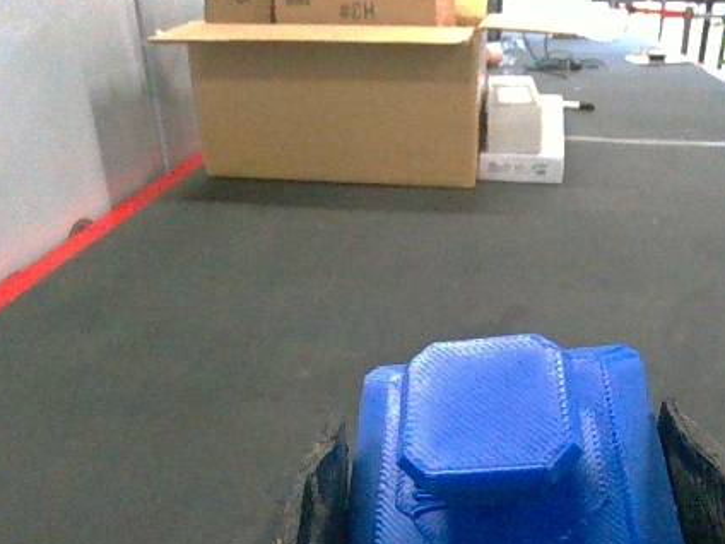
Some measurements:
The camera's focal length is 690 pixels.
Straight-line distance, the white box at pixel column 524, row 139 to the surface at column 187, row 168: 590 mm.
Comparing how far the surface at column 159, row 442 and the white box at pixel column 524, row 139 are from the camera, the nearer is the surface at column 159, row 442.
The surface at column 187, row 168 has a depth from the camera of 1266 mm.
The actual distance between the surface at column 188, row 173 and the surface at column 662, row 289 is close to 821 mm.
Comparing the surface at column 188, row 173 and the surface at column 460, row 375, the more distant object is the surface at column 188, row 173.
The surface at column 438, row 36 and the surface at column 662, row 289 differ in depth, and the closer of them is the surface at column 662, row 289.
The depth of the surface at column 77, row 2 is 1033 mm.
